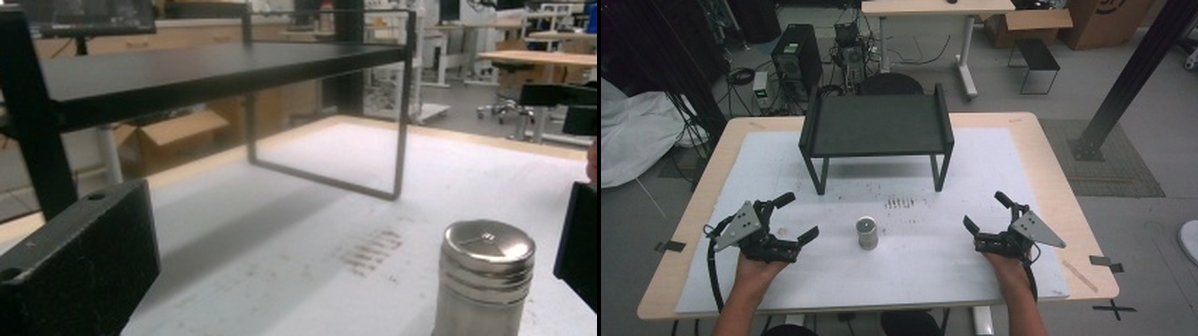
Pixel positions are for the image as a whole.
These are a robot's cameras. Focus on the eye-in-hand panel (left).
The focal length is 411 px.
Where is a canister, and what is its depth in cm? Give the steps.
Location: (480, 302)
Endpoints: (438, 303), (519, 312)
Size in the image = √((519 − 438)² + (312 − 303)²) = 81 px
Real size ≈ 3.6 cm
Depth = focal length × real size ÷ size in the image = 411 × 3.6 ÷ 81 = 18.3 cm
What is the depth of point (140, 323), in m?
0.26
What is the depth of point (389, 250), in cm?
32.9
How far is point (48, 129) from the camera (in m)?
0.15
